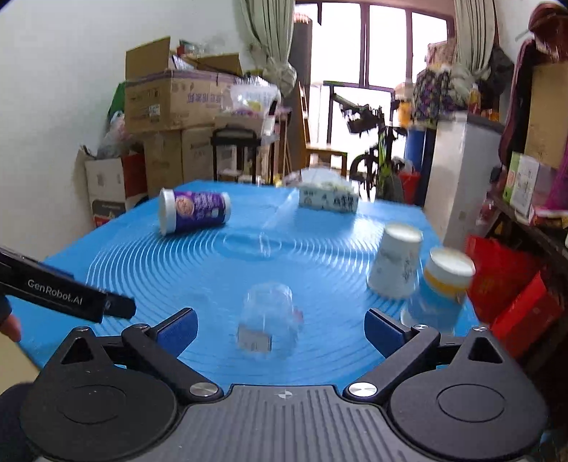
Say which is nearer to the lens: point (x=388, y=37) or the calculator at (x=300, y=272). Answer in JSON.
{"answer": null}
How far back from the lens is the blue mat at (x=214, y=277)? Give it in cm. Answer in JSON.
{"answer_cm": 34.8}
